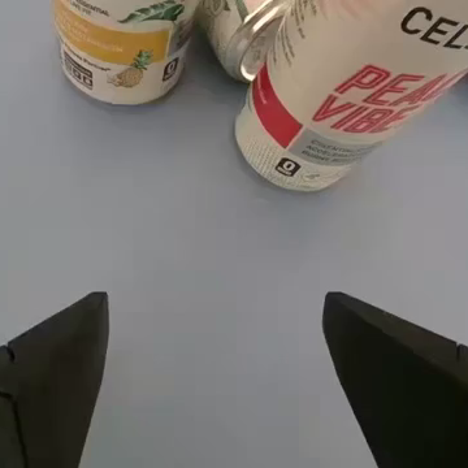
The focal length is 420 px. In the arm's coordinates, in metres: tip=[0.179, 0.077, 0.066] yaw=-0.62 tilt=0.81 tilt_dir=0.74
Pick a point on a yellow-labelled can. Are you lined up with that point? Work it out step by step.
Yellow-labelled can: at (120, 48)
Going straight down, the gripper lands at: (170, 354)
Error right in the image ≈ -0.029 m
Error up in the image ≈ 0.100 m
Image right, in the arm's axes = (cos(yaw), sin(yaw)) = (cos(-0.62), sin(-0.62)) = (0.814, -0.581)
Image up, in the arm's axes = (-sin(yaw), cos(yaw)) = (0.581, 0.814)
Move = error right × image right + error up × image up = -0.029 × (0.814, -0.581) + 0.100 × (0.581, 0.814) = (0.034, 0.098) m
Goal = tip + move = (0.179, 0.077) + (0.034, 0.098) = (0.213, 0.175) m
Distance to move = √(0.034² + 0.098²) = 0.104 m
Lined up (within 0.02 m)? 0.104 ≥ 0.02, so no
